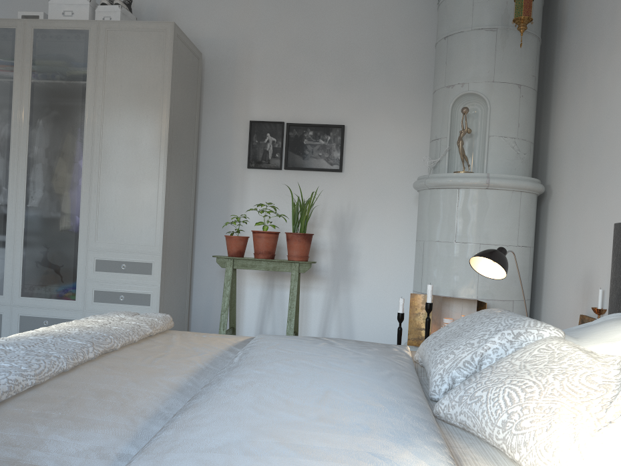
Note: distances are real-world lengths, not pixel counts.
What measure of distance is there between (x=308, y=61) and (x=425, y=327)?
83.4 inches

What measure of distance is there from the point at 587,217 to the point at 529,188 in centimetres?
48

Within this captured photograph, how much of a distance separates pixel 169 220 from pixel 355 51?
5.86 feet

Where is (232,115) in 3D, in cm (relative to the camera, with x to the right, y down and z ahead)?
(-56, -85, 431)

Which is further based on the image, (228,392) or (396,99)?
(396,99)

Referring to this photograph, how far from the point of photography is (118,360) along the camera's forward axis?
160cm

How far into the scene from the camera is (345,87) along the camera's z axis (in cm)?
424

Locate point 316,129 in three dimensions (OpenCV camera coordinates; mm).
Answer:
(40, -735, 4233)

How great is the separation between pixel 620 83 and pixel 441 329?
1608mm

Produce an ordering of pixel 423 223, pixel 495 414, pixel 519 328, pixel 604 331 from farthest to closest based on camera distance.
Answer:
pixel 423 223 > pixel 604 331 > pixel 519 328 > pixel 495 414

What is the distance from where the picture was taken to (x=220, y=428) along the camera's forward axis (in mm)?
1027

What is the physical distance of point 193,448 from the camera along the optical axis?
37.6 inches

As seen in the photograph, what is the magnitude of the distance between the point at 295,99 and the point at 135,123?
1195 mm

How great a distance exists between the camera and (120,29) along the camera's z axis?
3.62 meters

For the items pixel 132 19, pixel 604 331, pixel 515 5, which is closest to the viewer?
pixel 604 331

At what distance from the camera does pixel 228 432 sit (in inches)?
39.8

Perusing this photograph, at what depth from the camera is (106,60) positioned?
3.63m

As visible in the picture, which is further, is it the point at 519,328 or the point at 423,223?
the point at 423,223

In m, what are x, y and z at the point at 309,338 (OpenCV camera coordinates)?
(0.00, 0.34, 1.92)

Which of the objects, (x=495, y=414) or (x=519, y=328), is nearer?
(x=495, y=414)

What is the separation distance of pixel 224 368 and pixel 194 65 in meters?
3.00

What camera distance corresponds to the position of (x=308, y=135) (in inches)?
167

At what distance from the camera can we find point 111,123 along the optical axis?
11.9 ft
